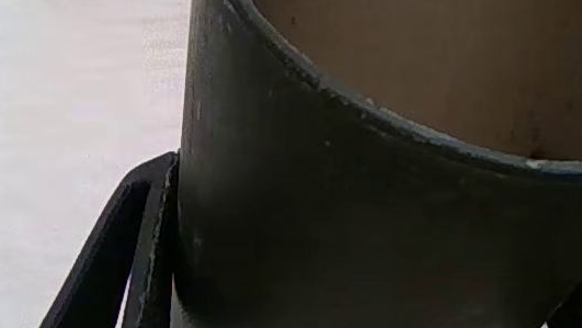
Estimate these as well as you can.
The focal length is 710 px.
Prompt: What's the z-distance of the cup at pixel (391, 244) from the camera? Reply in plain English. Answer "not visible" if you can't see it.
Response: 8.3 cm or so.

Prompt: Which is nearer to us in this shot, the point at (198, 244) or the point at (10, 29)? Reply in plain English.
Response: The point at (198, 244) is closer to the camera.

Prompt: Distance of the point at (89, 25) from the lens? Reply in plain English.
Response: The point at (89, 25) sits about 33.8 cm away.

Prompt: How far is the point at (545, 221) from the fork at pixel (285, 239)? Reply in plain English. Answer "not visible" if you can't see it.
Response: not visible

